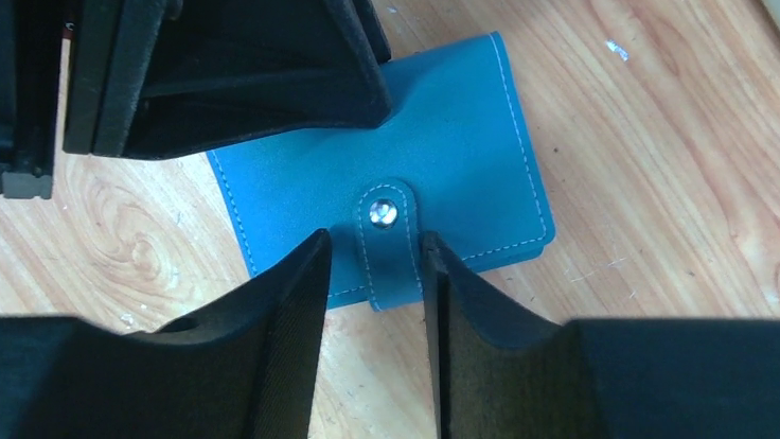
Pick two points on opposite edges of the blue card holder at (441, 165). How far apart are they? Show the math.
True size ≈ 10.4 cm
Edge pixels: (237, 240), (528, 137)
Size in the image = √((528 − 237)² + (240 − 137)²) = 309 px
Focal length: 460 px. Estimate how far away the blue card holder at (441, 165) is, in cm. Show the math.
Distance from the camera = focal length × true size / size in the image = 460 × 10.4 / 309 = 15.5 cm
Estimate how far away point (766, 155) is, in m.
0.161
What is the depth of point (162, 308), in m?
0.173
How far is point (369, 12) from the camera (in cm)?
13.0
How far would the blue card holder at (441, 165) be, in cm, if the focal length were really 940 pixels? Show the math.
Distance from the camera = focal length × true size / size in the image = 940 × 10.4 / 309 = 31.6 cm
